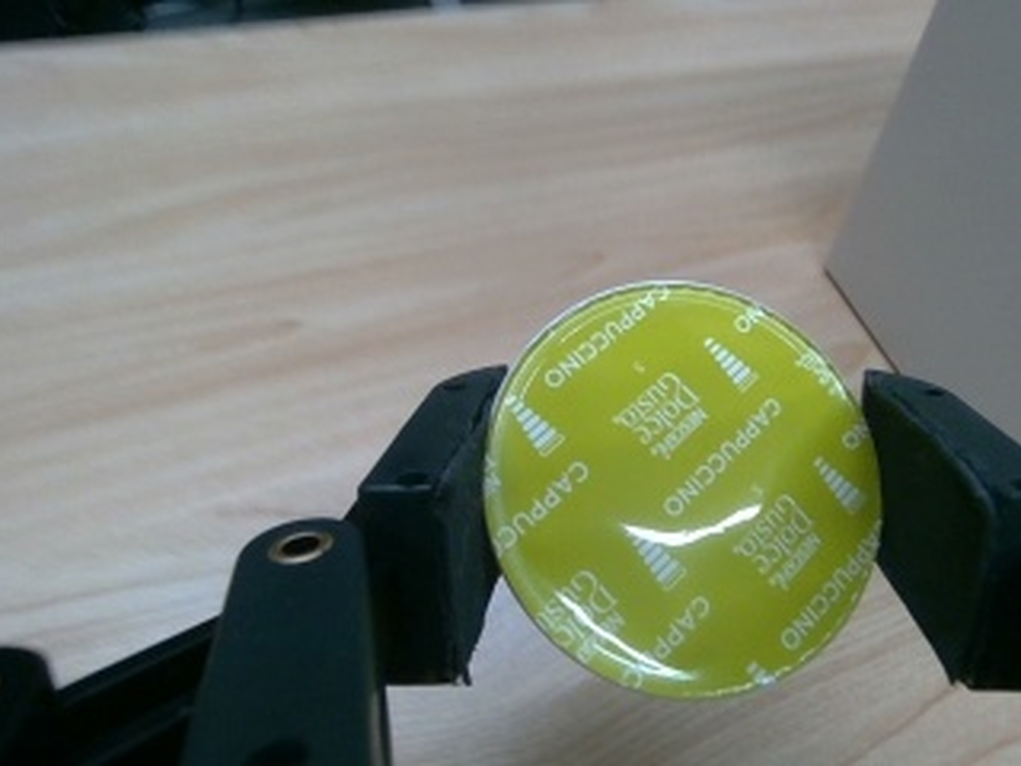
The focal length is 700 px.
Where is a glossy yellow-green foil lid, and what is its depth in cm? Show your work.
Position in the image: (684, 470)
Endpoints: (682, 285), (682, 694)
Span in pixels = 694 − 285 = 409 px
True span ≈ 4.5 cm
Distance from the camera = focal length × true span ÷ span in pixels = 700 × 4.5 ÷ 409 = 7.7 cm
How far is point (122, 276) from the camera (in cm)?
21.2
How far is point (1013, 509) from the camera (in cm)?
6.7
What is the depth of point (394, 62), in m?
0.295
